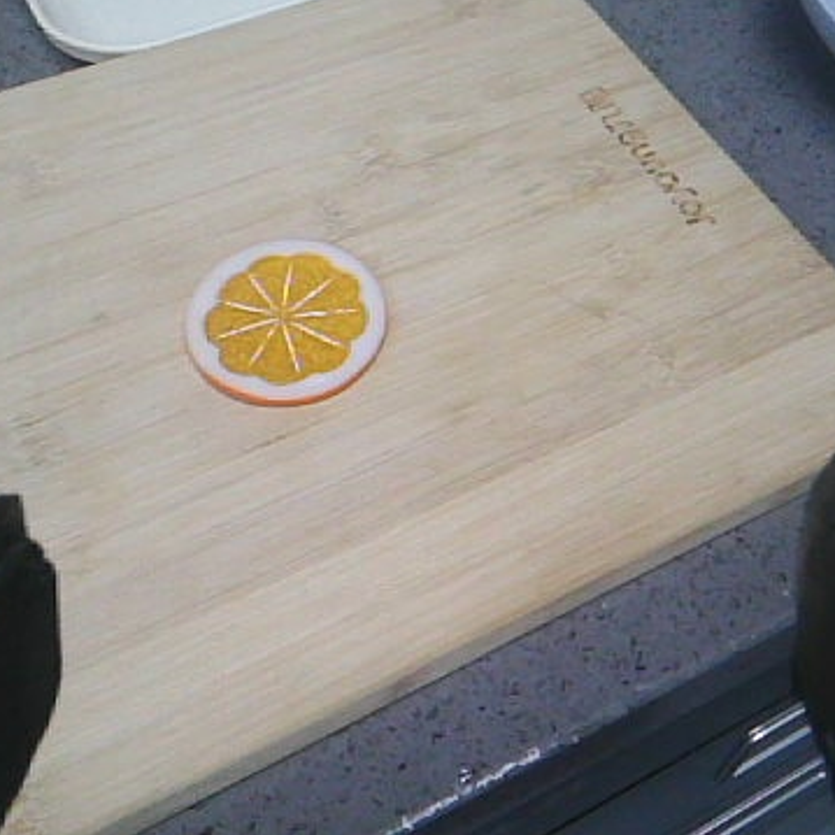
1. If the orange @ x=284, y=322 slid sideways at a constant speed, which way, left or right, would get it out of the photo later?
Right
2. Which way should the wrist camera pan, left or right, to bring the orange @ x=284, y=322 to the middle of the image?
Left
